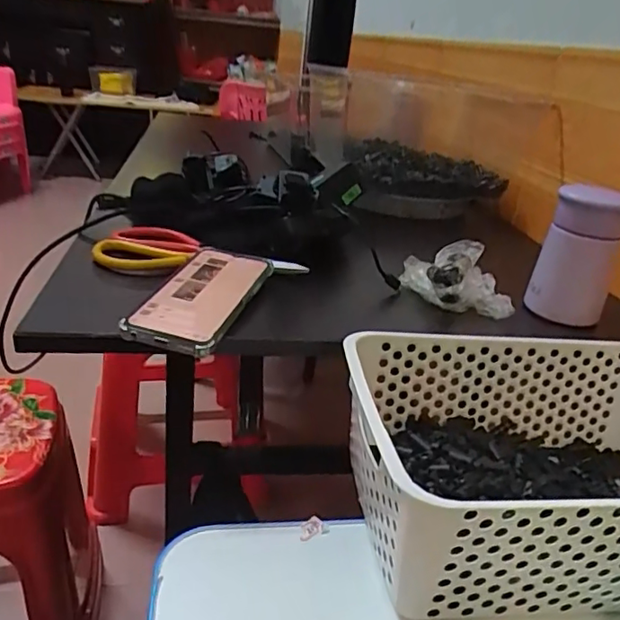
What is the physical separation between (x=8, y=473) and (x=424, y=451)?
567mm

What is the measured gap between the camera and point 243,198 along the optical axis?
0.667 meters

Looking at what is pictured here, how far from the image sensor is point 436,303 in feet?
1.868

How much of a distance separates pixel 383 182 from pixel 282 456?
16.73 inches

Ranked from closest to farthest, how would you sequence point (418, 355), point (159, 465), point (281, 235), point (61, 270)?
point (418, 355) → point (61, 270) → point (281, 235) → point (159, 465)

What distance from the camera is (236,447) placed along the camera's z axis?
686 mm

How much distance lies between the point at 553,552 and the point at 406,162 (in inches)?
28.14

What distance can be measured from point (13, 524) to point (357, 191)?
2.002ft

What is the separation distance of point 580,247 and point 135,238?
464mm

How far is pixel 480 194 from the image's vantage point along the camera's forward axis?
87.6 cm

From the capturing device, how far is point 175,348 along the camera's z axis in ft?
1.434

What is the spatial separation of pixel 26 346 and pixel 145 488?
0.813 m

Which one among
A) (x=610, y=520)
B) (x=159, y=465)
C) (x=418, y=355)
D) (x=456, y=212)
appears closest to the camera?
(x=610, y=520)

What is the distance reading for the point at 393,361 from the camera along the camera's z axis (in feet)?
1.623

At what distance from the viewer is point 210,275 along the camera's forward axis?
20.87 inches

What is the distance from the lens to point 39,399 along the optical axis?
2.875 ft

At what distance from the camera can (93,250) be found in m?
0.589

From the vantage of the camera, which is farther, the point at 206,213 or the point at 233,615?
the point at 206,213

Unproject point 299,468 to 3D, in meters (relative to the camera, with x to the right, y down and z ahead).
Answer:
(-0.012, 0.188, 0.678)

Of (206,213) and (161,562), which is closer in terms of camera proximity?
(161,562)

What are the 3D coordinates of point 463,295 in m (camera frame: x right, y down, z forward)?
(0.150, -0.015, 0.560)

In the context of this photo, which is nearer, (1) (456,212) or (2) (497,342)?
(2) (497,342)

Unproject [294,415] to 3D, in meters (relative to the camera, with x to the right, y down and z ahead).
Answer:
(-0.047, 0.317, 1.716)
